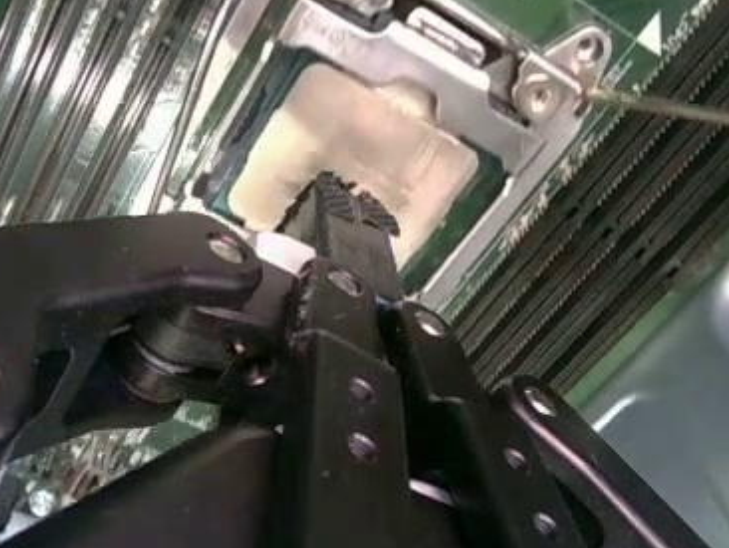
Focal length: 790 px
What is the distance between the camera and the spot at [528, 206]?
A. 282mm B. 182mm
B
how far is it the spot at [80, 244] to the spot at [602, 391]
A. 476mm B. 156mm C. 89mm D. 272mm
B
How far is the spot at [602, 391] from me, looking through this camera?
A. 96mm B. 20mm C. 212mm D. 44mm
C
